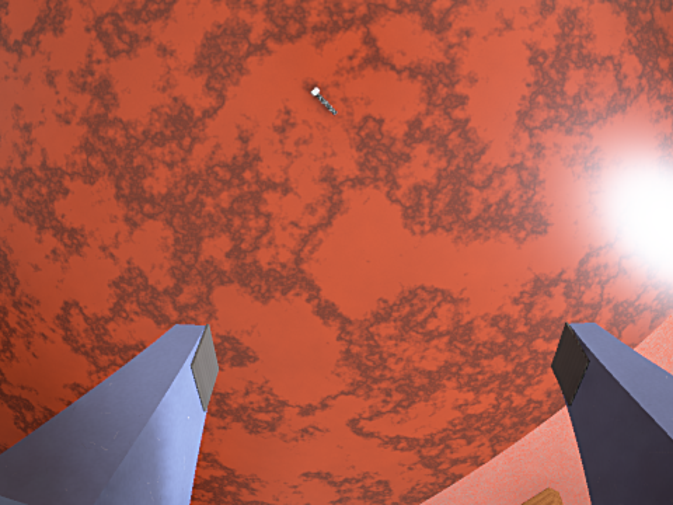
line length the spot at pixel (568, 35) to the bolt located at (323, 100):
153 millimetres.
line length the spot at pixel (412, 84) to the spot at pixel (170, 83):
140 millimetres.
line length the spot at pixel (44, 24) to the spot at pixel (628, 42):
364 millimetres.
